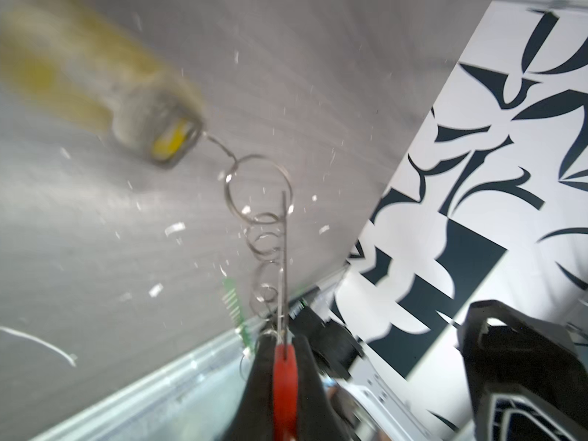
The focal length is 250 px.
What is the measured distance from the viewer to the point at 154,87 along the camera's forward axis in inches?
5.22

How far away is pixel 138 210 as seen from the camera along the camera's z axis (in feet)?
0.533

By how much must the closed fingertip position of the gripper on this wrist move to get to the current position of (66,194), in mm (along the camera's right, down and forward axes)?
(-117, -61, 30)

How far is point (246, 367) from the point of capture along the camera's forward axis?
50.5 cm

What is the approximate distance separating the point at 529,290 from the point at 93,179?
31.75 inches

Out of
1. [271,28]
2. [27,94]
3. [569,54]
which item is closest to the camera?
[27,94]

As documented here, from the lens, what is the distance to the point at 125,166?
0.465 feet

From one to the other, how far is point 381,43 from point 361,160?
0.558ft

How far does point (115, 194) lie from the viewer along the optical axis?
146 millimetres

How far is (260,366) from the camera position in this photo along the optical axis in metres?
0.075

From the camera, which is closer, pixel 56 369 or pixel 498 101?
pixel 56 369

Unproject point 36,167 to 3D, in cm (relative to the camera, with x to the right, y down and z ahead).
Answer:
(-12.4, -2.4, 11.1)

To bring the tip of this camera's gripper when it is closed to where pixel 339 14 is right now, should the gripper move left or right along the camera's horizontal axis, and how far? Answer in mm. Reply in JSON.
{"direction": "right", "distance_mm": 46}

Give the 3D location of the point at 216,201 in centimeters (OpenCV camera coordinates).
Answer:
(-6.9, -1.7, 21.5)

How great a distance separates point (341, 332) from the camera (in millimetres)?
486

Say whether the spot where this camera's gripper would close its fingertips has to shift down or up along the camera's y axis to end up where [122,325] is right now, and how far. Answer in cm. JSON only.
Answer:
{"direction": "down", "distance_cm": 3.6}

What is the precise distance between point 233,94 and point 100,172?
0.098 metres

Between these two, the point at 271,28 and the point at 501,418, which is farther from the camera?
the point at 271,28

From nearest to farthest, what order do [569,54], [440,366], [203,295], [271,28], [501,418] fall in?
1. [501,418]
2. [271,28]
3. [203,295]
4. [569,54]
5. [440,366]

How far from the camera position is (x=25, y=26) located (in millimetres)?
87

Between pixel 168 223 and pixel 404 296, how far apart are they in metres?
0.707

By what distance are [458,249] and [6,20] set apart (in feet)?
2.588

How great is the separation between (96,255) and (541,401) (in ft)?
0.847

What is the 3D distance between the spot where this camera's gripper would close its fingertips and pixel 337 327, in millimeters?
428

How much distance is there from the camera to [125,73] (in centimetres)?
11.9

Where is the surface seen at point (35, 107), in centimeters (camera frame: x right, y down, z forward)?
(-11.5, -4.7, 10.1)

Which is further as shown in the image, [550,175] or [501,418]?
[550,175]
